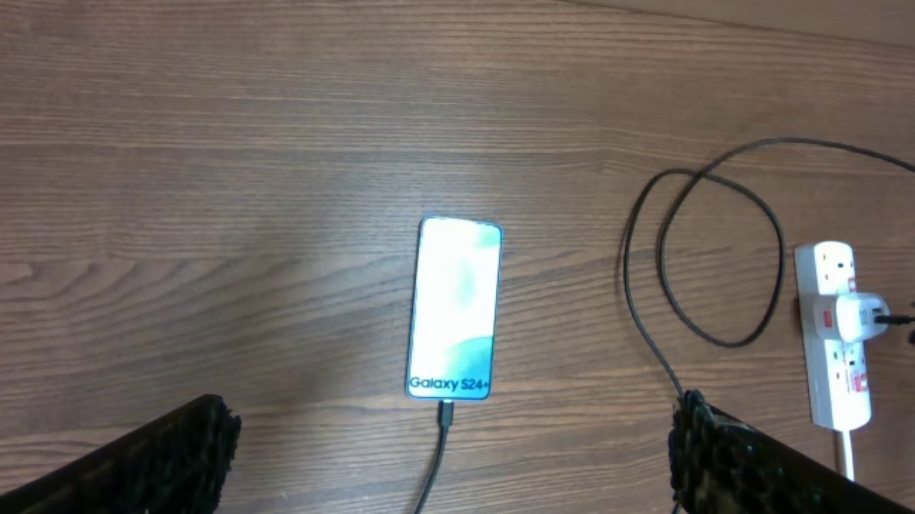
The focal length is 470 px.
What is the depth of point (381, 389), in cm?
39.8
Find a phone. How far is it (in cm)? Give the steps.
Pixel: (459, 259)
Endpoints: (447, 399), (462, 220)
Span in the image = sqrt((462 - 447)^2 + (399 - 220)^2) = 180 px
Actual span ≈ 15.8 cm
Depth = focal length * actual span / span in the image = 470 * 15.8 / 180 = 41.3 cm
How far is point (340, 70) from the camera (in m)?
0.407
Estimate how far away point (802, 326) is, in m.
0.526
